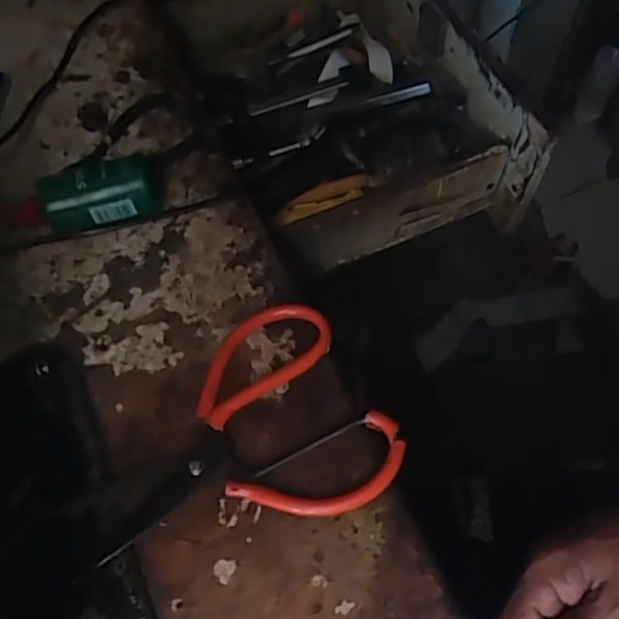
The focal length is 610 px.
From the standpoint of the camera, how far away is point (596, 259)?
4.105ft

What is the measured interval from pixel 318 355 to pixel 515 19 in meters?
0.90

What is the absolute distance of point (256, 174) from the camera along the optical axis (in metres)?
0.56

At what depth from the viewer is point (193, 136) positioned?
1.578ft

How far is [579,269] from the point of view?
1.25 meters

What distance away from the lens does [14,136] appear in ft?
1.59

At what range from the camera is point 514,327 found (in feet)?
3.91

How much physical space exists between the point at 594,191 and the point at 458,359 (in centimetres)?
54.5

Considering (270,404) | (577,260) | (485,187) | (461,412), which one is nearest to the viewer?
(270,404)

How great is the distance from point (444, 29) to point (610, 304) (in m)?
0.81

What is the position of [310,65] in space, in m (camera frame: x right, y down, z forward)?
(0.001, -0.251, 0.629)

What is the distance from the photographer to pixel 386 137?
1.902ft

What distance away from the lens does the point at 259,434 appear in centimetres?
37.5

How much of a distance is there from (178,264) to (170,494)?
15.6 cm

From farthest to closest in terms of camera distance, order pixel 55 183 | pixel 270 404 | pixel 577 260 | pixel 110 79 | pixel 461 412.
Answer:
pixel 577 260 → pixel 461 412 → pixel 110 79 → pixel 55 183 → pixel 270 404

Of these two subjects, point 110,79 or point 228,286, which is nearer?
point 228,286

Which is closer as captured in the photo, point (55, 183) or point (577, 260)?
point (55, 183)

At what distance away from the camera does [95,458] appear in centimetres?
37.5

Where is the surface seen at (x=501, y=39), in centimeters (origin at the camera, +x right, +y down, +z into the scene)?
(33.6, -47.4, 105.9)

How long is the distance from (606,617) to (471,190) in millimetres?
393

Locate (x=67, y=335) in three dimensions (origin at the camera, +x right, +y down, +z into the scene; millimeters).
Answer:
(-160, 17, 414)

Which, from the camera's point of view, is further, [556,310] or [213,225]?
[556,310]

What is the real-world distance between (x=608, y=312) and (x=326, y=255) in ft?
2.81
